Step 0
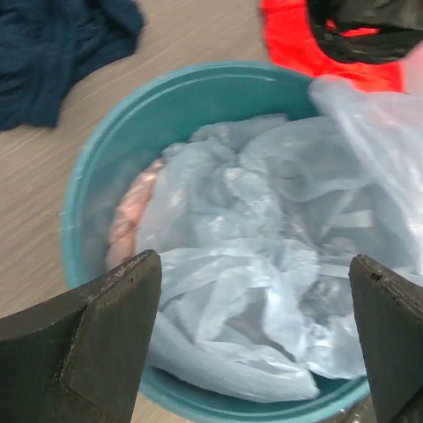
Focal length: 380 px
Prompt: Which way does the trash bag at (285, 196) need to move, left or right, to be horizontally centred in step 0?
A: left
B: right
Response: A

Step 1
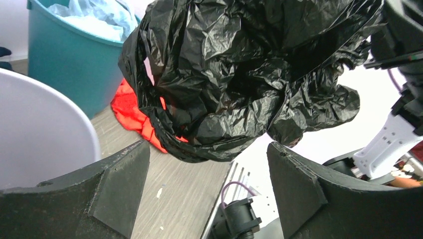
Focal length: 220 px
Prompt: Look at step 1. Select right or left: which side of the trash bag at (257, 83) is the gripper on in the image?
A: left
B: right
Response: A

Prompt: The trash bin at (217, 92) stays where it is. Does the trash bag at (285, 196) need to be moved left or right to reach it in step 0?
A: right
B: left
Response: B

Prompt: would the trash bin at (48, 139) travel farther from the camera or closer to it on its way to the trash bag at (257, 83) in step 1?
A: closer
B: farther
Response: A

